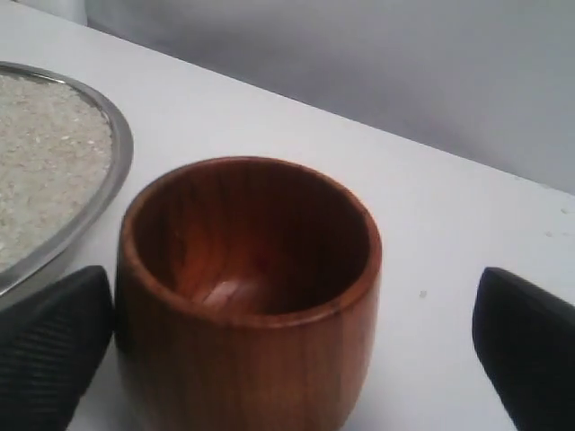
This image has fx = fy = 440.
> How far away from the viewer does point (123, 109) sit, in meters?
approximately 0.33 m
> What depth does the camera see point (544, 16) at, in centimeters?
approximately 29 cm
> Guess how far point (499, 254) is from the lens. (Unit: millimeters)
approximately 249 mm
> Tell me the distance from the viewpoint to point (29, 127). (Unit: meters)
approximately 0.23 m
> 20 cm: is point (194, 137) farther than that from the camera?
yes
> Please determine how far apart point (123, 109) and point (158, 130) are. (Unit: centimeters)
approximately 4 cm
